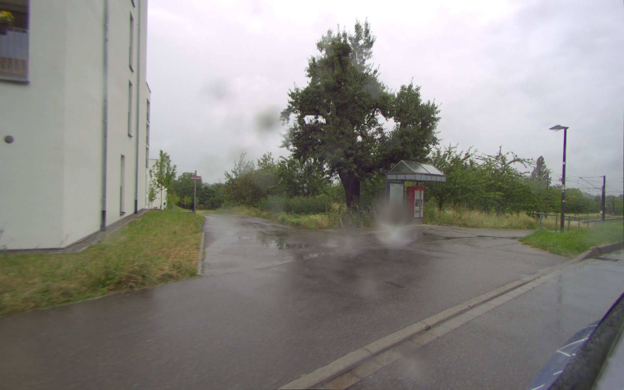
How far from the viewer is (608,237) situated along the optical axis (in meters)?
9.31

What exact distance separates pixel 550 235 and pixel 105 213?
14.4m

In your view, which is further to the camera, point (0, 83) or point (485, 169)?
point (485, 169)

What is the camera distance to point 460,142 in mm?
24924

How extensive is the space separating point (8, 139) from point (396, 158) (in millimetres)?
16088

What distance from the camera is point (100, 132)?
9939 millimetres

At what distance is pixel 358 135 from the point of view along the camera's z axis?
15.8m

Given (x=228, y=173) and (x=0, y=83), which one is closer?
(x=0, y=83)

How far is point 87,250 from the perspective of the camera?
7166 mm

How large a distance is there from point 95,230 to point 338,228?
8253 millimetres

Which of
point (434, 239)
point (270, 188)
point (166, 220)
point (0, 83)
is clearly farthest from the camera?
point (270, 188)

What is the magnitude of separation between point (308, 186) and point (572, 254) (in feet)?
65.7

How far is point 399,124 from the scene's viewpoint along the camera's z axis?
15702mm

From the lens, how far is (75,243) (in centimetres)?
778

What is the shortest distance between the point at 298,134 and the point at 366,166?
4792 millimetres

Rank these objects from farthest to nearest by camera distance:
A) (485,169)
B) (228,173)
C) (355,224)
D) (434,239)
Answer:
(228,173) → (485,169) → (355,224) → (434,239)

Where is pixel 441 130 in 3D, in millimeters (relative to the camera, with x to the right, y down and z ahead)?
(7386, -3239, 17857)

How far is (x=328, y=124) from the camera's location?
15293mm

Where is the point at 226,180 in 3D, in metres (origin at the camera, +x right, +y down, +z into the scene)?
(-11.07, -1.40, 43.67)

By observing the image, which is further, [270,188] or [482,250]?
[270,188]

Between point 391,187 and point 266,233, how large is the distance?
753cm

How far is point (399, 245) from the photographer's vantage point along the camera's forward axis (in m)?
8.66

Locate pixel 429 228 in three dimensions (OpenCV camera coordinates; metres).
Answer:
(5.18, 1.54, 13.79)
